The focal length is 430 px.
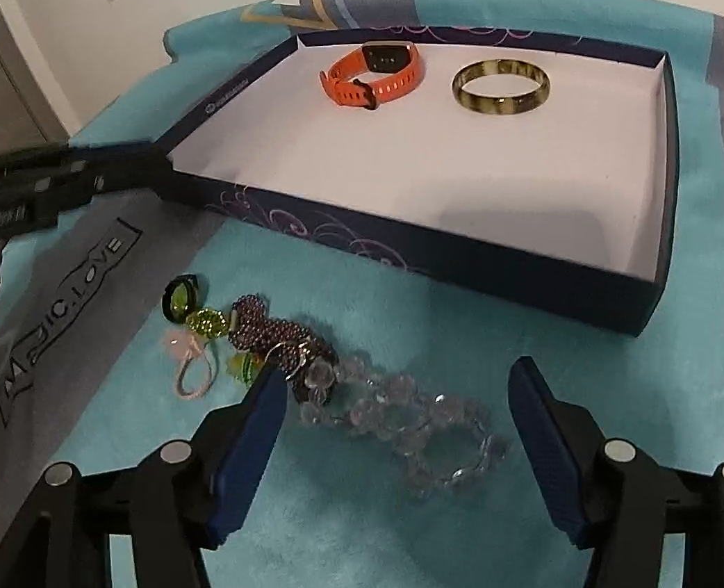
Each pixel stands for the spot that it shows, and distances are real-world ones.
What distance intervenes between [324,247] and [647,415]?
0.151 meters

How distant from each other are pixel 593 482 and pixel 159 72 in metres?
0.646

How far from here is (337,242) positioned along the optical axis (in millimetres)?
185

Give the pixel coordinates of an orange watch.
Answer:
(369, 74)

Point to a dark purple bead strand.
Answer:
[272,333]

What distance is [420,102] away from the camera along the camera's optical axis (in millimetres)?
248

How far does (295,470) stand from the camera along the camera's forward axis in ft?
0.451

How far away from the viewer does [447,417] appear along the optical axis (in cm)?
13.4

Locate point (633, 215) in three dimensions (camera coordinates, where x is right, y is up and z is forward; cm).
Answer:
(11.8, 3.3, 15.7)

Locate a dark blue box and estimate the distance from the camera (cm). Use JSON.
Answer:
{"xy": [433, 243], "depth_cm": 14.7}

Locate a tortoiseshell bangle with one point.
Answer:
(502, 87)

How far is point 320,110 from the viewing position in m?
0.275

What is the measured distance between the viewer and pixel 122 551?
129 mm

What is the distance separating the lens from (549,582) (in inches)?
3.66

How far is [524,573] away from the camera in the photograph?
0.097 m

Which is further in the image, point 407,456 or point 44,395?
point 44,395

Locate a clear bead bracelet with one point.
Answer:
(413, 424)

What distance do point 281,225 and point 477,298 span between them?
9.9 cm

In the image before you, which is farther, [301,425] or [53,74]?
[53,74]

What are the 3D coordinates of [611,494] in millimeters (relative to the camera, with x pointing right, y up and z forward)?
(45, -38, 63)

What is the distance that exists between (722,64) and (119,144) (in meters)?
0.412

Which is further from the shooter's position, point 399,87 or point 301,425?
point 399,87
